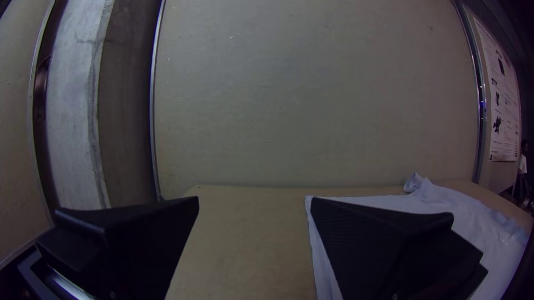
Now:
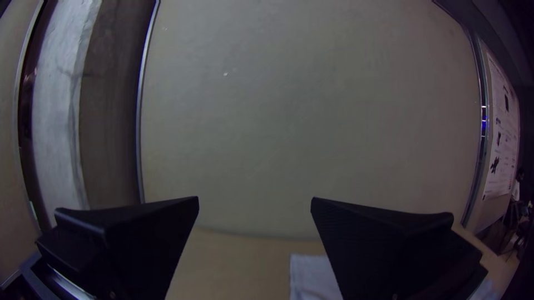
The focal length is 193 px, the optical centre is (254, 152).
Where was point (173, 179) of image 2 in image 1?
[186, 136]
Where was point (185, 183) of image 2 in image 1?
[197, 138]
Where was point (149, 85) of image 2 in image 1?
[163, 54]
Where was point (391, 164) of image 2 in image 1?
[393, 111]
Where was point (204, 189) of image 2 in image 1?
[216, 142]
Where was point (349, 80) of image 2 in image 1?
[341, 37]
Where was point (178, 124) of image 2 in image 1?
[190, 83]
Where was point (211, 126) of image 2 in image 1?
[222, 82]
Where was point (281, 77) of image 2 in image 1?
[281, 36]
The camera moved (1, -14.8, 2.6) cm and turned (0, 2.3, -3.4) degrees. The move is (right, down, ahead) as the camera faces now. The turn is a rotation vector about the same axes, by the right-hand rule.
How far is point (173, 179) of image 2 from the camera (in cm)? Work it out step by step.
Match in image 1: (186, 136)
Lens distortion: too large to triangulate
Depth ≈ 55.4 cm
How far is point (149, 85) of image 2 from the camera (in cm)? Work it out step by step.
Match in image 1: (163, 54)
Lens distortion: too large to triangulate
Depth ≈ 50.8 cm
